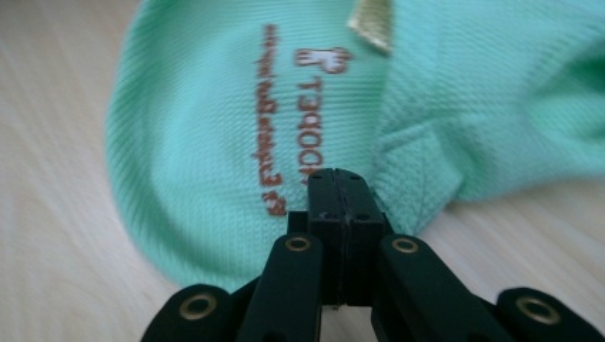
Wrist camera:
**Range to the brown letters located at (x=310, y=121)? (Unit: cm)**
10.3 cm

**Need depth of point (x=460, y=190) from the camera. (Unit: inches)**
3.7 in

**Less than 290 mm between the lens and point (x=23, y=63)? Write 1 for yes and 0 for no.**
1

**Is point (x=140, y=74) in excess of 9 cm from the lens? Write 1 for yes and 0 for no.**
1

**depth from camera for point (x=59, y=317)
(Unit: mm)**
106 mm

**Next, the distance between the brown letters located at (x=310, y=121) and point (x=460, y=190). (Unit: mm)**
51 mm

